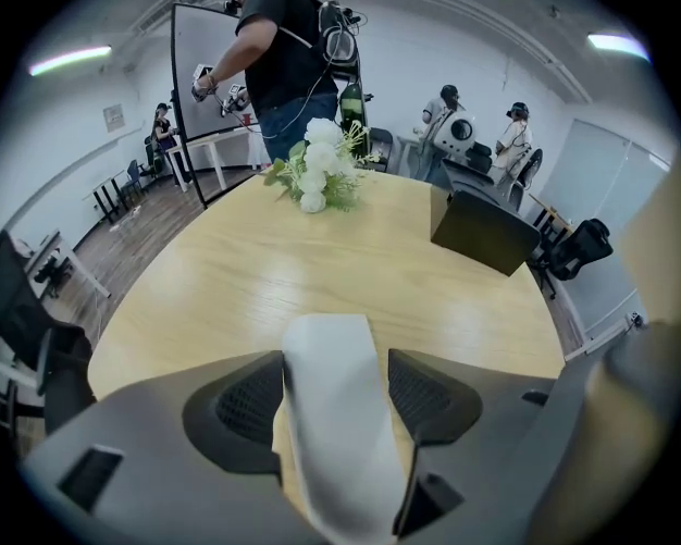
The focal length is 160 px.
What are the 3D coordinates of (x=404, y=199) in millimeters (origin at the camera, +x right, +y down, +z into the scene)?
(130, -149, 309)

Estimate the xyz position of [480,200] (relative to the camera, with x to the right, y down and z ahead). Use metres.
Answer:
(0.170, -0.088, 0.157)

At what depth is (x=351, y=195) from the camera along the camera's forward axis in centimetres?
26.5

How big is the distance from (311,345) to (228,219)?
25.8 centimetres

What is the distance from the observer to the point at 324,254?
7.82 inches

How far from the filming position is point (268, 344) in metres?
0.129

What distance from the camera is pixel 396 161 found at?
2.269 meters

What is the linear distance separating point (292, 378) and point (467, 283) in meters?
0.220

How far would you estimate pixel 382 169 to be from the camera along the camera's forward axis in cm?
233.0

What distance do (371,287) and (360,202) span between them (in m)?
0.181

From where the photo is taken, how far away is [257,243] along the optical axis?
0.205 m

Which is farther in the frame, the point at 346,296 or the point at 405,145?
the point at 405,145

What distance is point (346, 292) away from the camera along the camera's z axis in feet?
0.547

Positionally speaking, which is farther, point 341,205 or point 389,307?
point 341,205

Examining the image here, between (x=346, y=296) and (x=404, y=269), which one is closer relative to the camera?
(x=346, y=296)

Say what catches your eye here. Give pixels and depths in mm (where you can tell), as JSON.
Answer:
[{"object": "table", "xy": [254, 268], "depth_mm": 179}, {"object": "case", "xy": [335, 419]}]

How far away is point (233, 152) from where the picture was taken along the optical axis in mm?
2459

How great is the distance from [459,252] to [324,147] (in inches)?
9.35
